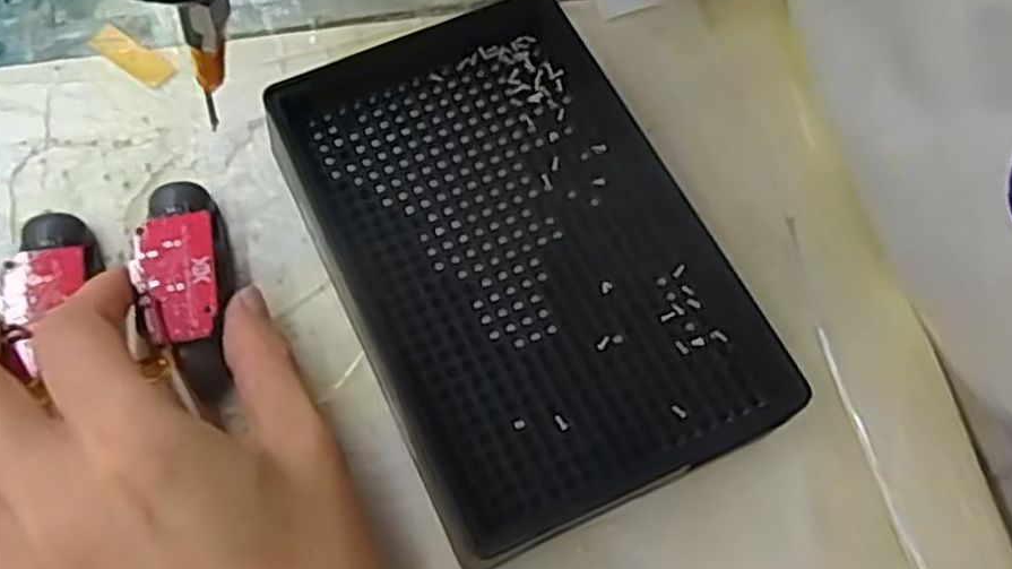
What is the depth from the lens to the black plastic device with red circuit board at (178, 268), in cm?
23.5
